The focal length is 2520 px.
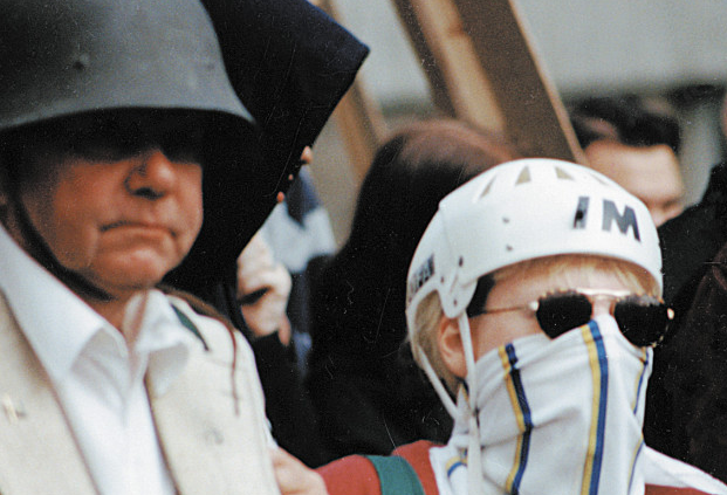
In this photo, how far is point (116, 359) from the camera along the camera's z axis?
384 cm

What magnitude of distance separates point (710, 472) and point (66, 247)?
2.26 m

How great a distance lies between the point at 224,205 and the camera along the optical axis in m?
4.69

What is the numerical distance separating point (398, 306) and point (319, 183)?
66 cm

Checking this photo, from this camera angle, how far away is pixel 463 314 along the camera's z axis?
496 centimetres

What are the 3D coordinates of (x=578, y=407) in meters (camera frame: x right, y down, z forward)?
(0.40, 0.30, 4.74)

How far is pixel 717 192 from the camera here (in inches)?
244

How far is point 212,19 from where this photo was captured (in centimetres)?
467

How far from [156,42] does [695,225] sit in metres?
2.48

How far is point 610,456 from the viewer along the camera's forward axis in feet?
15.5

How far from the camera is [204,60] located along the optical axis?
4015 mm

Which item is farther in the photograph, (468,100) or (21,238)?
(468,100)

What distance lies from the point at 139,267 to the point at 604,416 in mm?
1161

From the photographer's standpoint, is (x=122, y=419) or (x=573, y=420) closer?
(x=122, y=419)

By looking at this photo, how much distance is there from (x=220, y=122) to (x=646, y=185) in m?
2.05

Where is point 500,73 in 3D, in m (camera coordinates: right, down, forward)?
(0.33, -0.41, 6.00)

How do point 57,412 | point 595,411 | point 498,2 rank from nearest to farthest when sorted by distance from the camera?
point 57,412 → point 595,411 → point 498,2

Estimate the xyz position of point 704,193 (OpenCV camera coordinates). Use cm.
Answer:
(84, -13, 620)

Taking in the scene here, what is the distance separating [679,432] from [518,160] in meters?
0.80

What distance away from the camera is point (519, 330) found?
191 inches

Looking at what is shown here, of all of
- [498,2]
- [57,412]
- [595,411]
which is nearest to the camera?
[57,412]

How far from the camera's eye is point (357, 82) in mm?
5877

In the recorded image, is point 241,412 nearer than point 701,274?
Yes
